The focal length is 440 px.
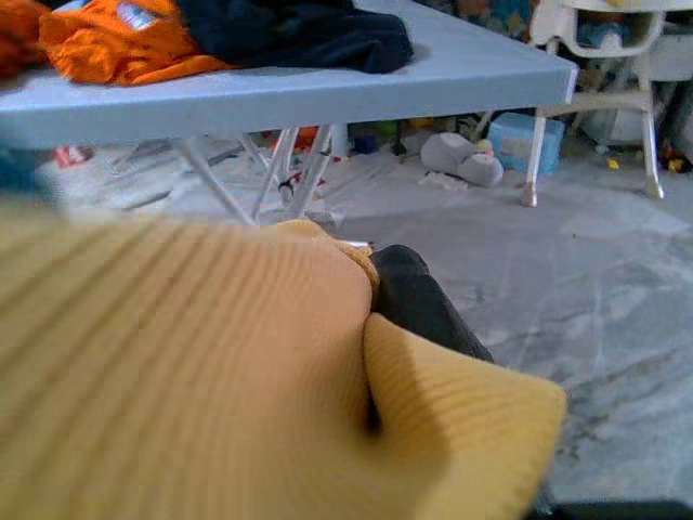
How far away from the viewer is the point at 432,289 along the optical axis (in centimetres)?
8.7

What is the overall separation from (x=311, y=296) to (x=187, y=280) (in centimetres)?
2.0

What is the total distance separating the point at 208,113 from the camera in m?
0.454

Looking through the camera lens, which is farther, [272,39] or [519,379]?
[272,39]

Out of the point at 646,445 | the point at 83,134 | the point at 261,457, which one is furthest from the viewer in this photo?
the point at 646,445

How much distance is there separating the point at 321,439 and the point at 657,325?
1.347 meters

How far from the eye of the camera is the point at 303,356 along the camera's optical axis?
6.4 cm

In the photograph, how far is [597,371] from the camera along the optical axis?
3.345 ft

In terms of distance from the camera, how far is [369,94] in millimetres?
478

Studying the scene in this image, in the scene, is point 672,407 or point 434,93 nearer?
point 434,93

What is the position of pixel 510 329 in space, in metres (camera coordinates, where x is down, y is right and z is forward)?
(0.191, 0.421, 1.118)

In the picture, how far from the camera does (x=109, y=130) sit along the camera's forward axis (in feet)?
1.463

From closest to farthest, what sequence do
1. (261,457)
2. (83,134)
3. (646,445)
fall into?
(261,457) < (83,134) < (646,445)

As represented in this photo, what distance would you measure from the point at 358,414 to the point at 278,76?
1.604ft

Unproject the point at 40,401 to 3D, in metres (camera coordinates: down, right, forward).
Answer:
(0.016, -0.034, 0.049)

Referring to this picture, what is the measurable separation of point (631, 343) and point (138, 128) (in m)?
1.170

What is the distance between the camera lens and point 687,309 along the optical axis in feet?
3.850

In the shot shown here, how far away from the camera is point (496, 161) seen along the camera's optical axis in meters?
1.682

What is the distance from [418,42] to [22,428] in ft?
2.220

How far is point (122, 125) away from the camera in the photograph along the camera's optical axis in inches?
17.53

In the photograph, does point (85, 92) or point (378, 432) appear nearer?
point (378, 432)

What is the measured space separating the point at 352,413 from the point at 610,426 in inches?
41.78

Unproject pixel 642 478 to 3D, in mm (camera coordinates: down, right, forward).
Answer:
(424, 565, 831)
